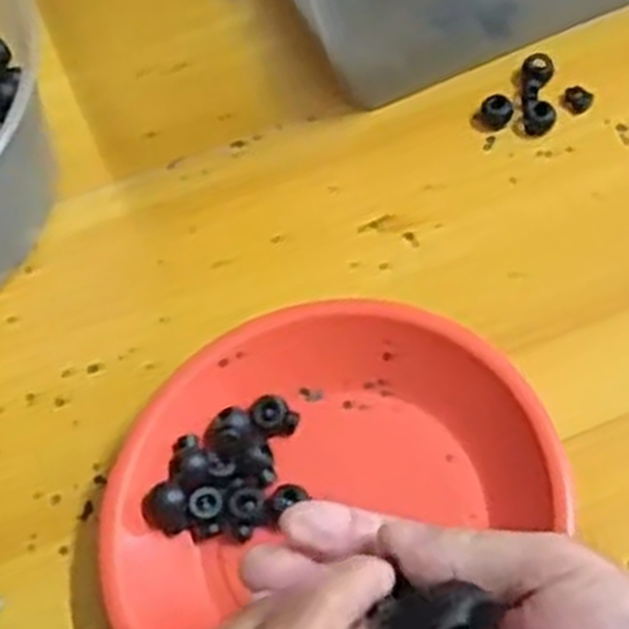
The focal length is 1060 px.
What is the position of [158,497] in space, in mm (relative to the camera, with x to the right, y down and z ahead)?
(-67, 80, 477)

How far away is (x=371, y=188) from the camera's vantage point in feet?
1.812

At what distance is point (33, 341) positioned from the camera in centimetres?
54.2

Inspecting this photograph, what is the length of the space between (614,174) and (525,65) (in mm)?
80

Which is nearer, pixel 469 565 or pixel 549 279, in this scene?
pixel 469 565

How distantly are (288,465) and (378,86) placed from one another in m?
0.210

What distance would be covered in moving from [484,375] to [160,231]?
0.623 feet

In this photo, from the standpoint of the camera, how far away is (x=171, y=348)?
53.0 centimetres

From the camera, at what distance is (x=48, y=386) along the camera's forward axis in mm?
530

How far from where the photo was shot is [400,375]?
50.1 cm

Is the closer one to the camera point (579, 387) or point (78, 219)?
point (579, 387)

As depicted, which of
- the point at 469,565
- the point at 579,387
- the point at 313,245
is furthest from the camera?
the point at 313,245

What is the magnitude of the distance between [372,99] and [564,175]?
0.112 metres

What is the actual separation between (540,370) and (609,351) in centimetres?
3.6

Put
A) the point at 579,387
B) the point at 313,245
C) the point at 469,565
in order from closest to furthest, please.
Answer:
the point at 469,565, the point at 579,387, the point at 313,245

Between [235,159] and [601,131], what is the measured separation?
19.7 centimetres

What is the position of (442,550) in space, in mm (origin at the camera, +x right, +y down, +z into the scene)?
(42, 77, 348)

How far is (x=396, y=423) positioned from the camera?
0.496 metres

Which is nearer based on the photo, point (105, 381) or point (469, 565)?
point (469, 565)

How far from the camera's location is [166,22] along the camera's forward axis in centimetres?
61.8

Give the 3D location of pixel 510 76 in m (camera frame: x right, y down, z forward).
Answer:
(0.107, -0.131, 0.568)

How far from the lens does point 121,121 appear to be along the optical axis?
1.955 feet

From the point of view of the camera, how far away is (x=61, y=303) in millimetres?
548
